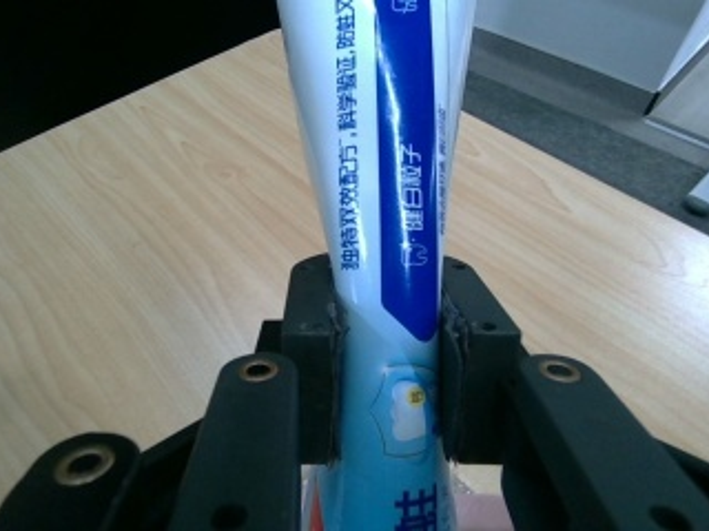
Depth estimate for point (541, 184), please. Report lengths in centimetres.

37.3cm

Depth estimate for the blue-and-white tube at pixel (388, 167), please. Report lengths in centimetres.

7.4cm

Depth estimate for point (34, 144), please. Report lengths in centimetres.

40.6cm

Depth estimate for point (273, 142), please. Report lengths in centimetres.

40.5cm

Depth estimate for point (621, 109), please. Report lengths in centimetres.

145.7cm

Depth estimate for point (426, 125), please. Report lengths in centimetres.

7.5cm

